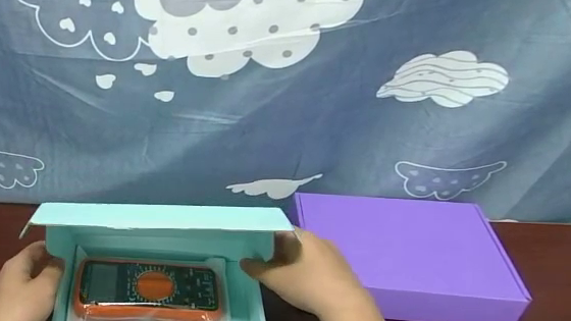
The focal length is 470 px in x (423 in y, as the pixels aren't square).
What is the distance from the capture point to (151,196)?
62.7cm

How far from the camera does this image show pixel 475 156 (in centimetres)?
68.7

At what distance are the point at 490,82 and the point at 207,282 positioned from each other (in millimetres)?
399

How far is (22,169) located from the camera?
23.75 inches

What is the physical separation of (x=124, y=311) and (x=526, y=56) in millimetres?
522

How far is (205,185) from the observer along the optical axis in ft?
2.132

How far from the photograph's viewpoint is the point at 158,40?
0.466m

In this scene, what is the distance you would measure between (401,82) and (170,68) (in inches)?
11.18

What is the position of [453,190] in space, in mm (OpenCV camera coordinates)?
(207, 46, 725)

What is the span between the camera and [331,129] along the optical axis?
65.9 cm

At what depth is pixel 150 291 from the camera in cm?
52.0

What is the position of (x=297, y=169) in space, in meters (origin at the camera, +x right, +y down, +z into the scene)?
(0.015, 0.015, 0.701)

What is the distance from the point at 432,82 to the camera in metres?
0.655

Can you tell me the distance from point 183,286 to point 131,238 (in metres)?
0.098

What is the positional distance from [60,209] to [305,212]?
1.115 ft

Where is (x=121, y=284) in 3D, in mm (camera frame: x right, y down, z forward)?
(-181, 160, 516)

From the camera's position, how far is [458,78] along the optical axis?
648mm
